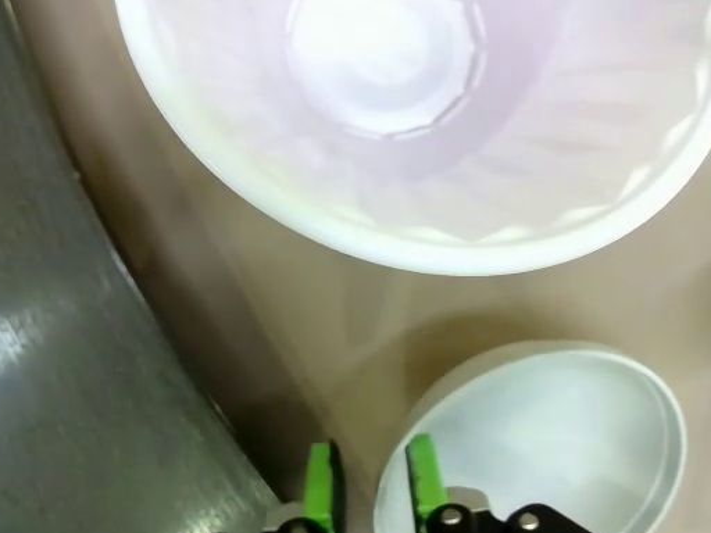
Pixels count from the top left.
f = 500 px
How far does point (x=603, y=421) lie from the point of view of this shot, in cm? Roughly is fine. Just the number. 16
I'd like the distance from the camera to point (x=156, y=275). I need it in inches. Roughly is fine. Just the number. 7
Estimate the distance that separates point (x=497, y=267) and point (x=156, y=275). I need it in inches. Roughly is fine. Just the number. 5
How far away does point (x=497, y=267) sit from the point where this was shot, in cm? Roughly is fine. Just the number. 7
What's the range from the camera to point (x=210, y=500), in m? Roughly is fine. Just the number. 0.19
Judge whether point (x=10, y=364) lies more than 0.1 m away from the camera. yep
